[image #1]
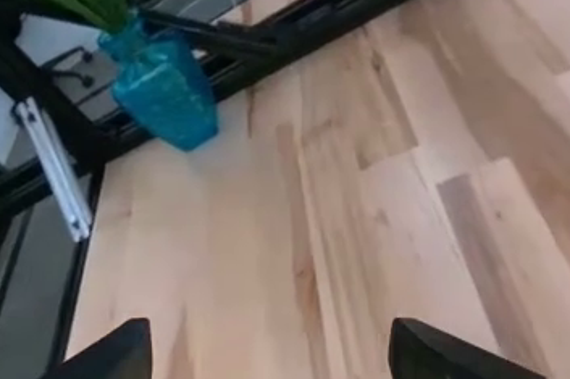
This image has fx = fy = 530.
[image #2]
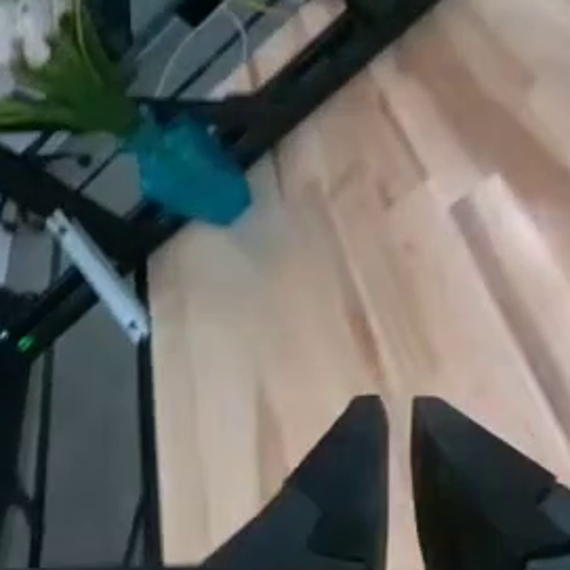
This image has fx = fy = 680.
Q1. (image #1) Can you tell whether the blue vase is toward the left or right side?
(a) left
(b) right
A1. (a)

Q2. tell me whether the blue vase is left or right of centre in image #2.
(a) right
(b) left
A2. (b)

